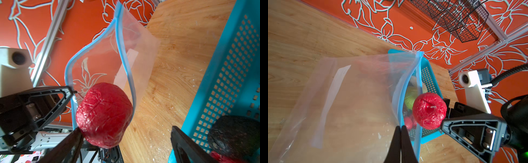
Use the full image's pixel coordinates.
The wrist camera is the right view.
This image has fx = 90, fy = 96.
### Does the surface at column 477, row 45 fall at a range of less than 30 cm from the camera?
no

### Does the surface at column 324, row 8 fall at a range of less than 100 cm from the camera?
yes

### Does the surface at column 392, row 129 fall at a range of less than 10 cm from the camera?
no

